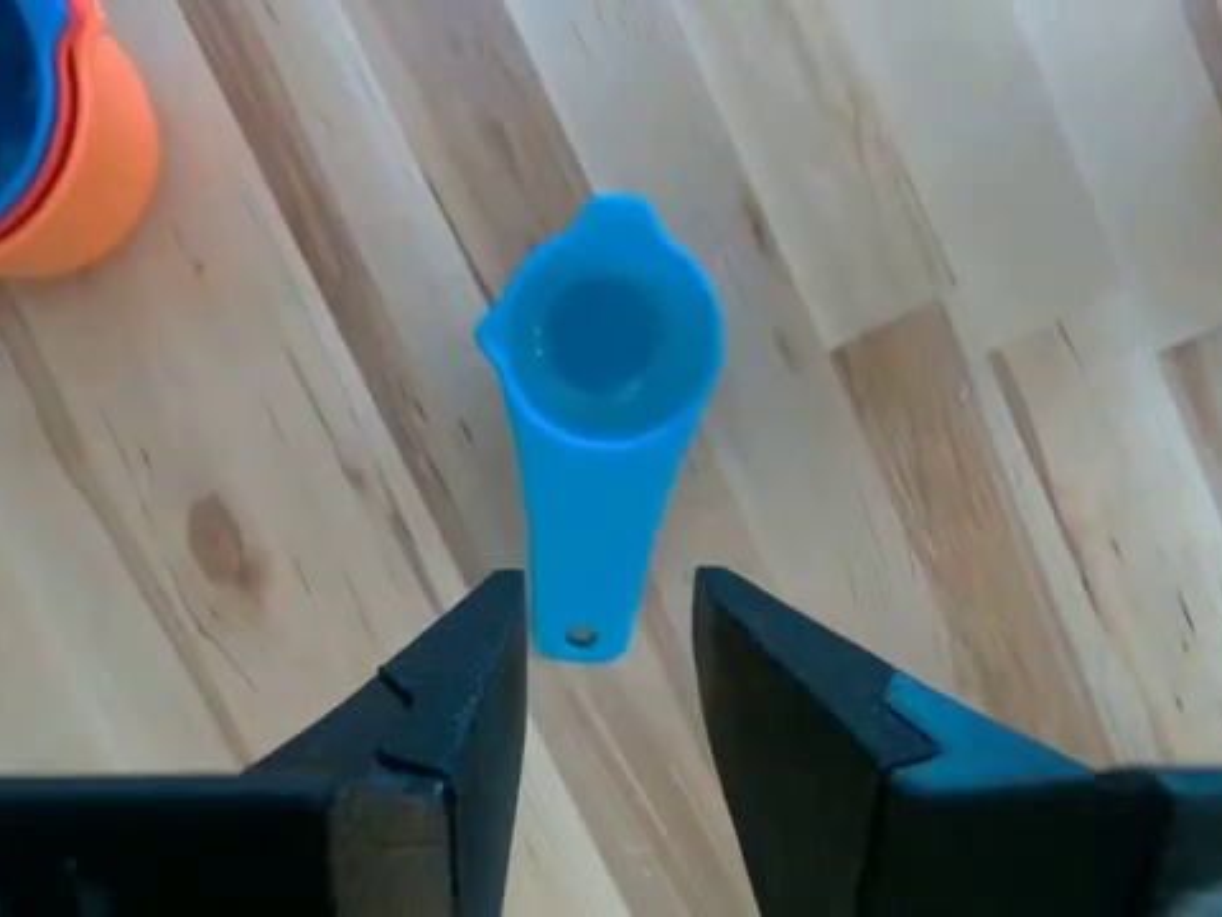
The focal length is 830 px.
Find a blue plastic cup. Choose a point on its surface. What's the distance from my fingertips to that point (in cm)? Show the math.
Where the fingertips would meet: at (621, 603), depth ≈ 10.9 cm
Blue plastic cup: at (602, 332), depth ≈ 23.7 cm
Forward = object depth − fingertip depth = 23.7 − 10.9 = 12.8 cm
Right of the fingertips ≈ 0.7 cm
Down from the fingertips ≈ -5.6 cm
Straight-line distance = √(forward² + right² + down²) = √(12.8² + 0.7² + (-5.6)²) = 14.0 cm
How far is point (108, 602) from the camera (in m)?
0.264
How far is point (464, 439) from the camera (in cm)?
25.7
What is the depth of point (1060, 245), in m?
0.248
